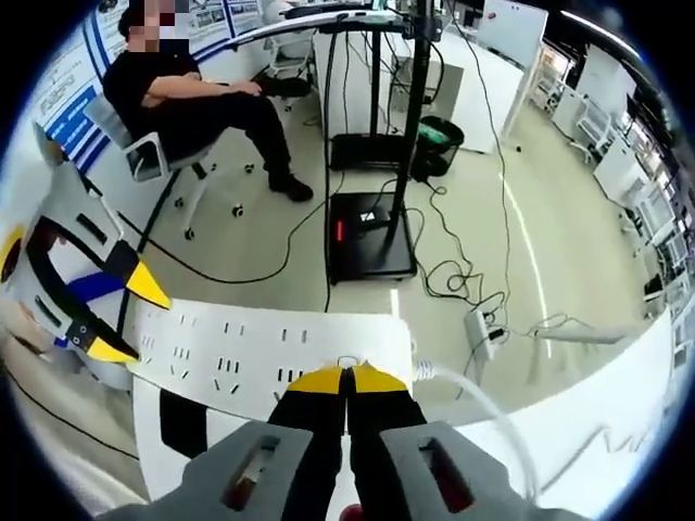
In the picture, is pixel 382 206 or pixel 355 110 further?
pixel 355 110

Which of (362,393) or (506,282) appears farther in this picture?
(506,282)

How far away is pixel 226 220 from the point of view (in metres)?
1.119

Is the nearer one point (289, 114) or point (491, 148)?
point (491, 148)

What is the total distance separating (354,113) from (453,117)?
0.630 m

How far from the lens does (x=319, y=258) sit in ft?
3.310

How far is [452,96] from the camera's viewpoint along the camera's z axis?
1000 mm

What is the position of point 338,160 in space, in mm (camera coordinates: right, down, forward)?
(-49, -605, 1244)

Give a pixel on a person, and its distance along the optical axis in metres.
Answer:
(206, 107), 0.573 metres

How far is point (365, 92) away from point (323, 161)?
0.506 metres

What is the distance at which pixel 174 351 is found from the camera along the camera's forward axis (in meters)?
0.121

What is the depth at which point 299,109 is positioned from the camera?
1.638 m

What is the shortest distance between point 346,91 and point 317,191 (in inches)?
25.37

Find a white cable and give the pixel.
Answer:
[480, 397]

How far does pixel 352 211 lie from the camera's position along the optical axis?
3.403 feet

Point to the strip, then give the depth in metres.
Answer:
(250, 347), 0.126 metres

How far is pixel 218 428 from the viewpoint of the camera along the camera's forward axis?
0.359 feet

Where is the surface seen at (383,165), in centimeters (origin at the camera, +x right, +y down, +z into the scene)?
(21.3, -56.1, 121.5)

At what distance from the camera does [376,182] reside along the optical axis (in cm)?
120.2

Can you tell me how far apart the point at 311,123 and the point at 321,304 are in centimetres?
139.2
